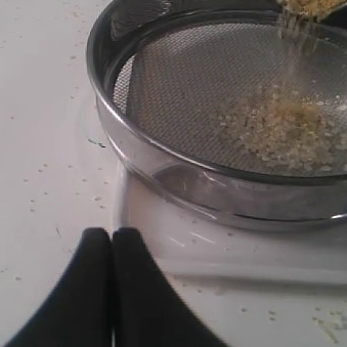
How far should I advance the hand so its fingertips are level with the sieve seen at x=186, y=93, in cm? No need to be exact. 23 centimeters.
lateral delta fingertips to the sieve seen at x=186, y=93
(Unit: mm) Right by 56 millimeters.
